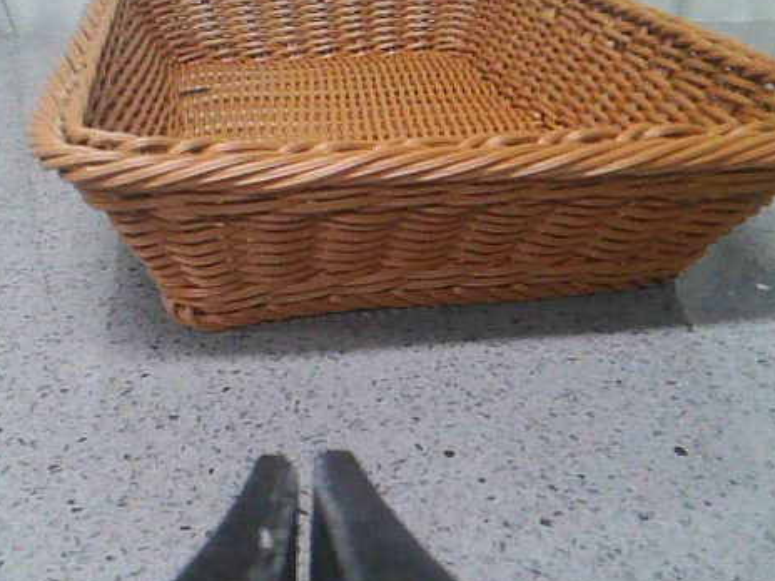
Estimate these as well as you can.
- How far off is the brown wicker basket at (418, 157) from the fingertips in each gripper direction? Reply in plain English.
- To get to the brown wicker basket: 1.2 inches right, 1.4 inches up and 4.4 inches forward.
